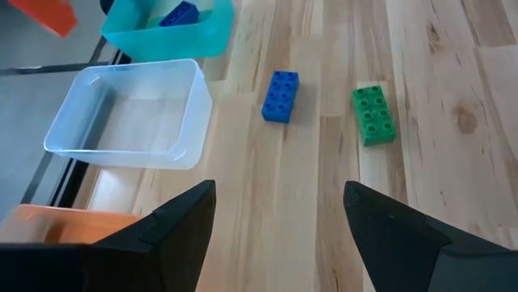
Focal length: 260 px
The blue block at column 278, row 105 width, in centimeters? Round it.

3 centimeters

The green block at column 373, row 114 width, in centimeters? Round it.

3 centimeters

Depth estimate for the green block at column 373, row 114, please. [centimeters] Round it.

28 centimeters

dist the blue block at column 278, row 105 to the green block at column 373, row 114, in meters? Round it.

0.11 meters

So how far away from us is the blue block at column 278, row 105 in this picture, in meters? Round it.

0.31 meters

